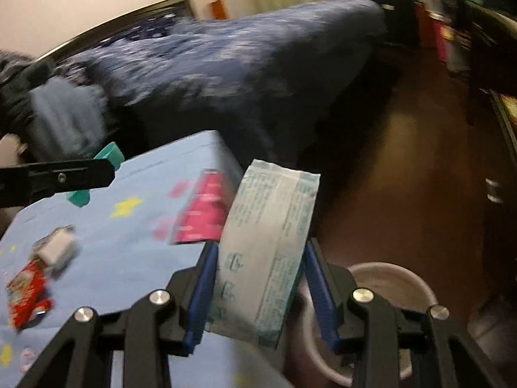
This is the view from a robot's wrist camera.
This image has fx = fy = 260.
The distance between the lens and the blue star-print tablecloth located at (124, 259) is 9.5 inches.
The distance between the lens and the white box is 9.7 inches.
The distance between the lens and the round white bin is 15.9 inches.
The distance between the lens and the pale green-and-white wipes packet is 4.5 inches.
